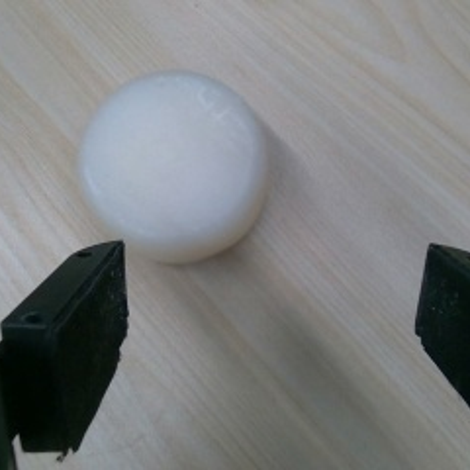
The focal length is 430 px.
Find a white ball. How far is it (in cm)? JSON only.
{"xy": [175, 161], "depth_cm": 13.8}
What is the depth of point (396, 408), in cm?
15.8
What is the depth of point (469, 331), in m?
0.080
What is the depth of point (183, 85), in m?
0.145
